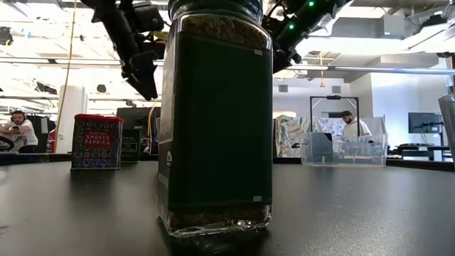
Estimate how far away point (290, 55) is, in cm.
62.0
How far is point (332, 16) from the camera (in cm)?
50.3
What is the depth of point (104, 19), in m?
0.513
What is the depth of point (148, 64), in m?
0.514
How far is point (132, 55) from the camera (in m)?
0.473
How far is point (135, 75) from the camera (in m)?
0.510
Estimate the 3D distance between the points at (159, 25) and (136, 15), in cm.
6.2
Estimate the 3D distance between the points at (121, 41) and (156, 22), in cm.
10.6
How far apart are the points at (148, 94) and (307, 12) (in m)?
0.427
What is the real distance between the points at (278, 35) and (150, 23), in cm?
31.0
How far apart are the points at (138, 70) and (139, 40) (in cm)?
8.9
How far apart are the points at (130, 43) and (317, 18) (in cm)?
42.3
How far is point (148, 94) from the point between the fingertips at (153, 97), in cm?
3.2
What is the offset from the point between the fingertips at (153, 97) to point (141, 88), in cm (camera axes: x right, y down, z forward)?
-3.5, -2.6, 1.6
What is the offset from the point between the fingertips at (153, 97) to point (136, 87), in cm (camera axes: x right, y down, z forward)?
-4.7, -2.9, 1.1
